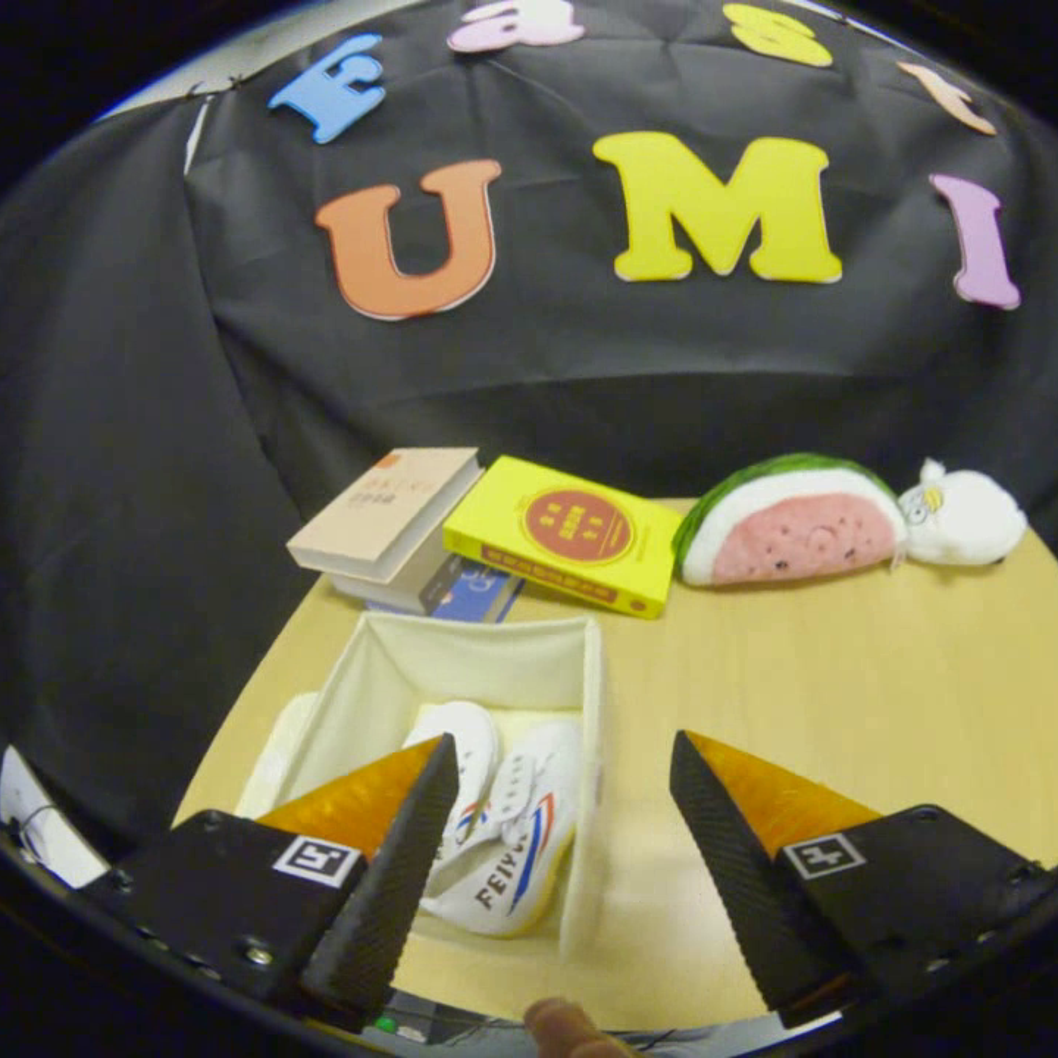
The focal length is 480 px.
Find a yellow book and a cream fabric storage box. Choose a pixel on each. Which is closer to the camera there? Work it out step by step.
Yellow book: pixel (542, 523), depth ≈ 55.7 cm
Cream fabric storage box: pixel (523, 666), depth ≈ 35.9 cm
Compare the depths: 35.9 < 55.7
Answer: cream fabric storage box
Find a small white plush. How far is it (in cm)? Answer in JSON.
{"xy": [967, 523], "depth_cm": 44.2}
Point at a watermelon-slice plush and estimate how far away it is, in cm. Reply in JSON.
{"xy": [798, 519], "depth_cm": 48.2}
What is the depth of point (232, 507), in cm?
74.5
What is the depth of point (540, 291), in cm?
61.3
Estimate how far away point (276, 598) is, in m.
0.861
